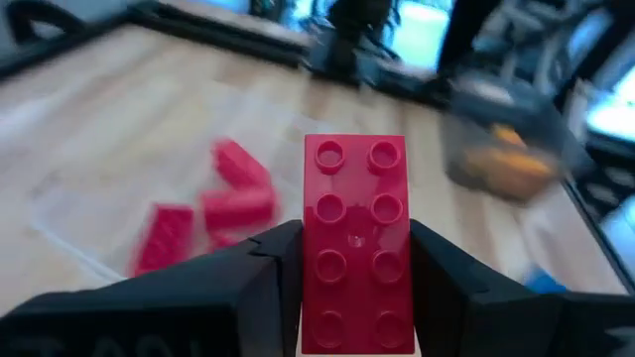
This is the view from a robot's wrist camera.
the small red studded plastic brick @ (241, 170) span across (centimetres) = 3
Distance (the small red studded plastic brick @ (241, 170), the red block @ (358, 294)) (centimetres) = 23
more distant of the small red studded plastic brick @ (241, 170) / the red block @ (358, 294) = small red studded plastic brick
